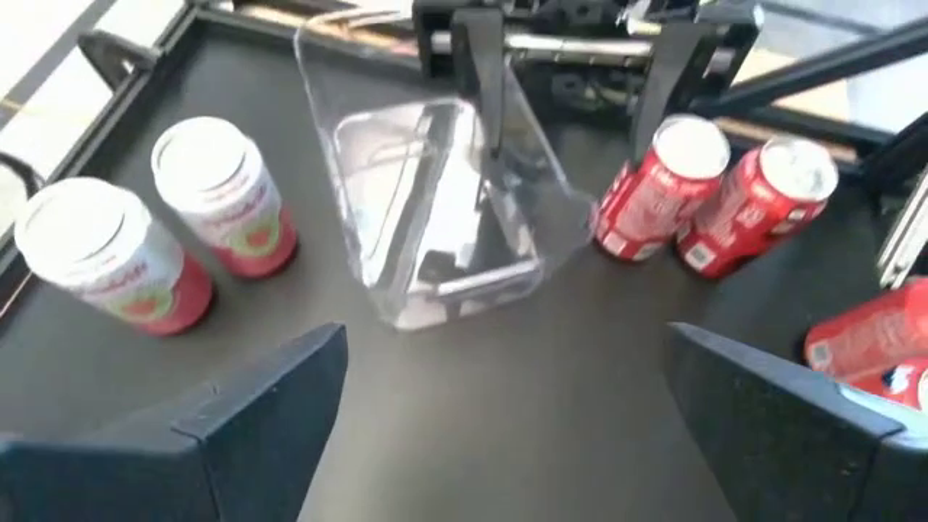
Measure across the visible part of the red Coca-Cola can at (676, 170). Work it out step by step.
Physical span: about 12.4 cm
Edge pixels: (606, 249), (716, 126)
Span in the image = sqrt((716 - 606)^2 + (249 - 126)^2) = 165 px
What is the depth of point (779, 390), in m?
0.071
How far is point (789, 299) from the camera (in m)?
0.408
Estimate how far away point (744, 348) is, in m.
0.088
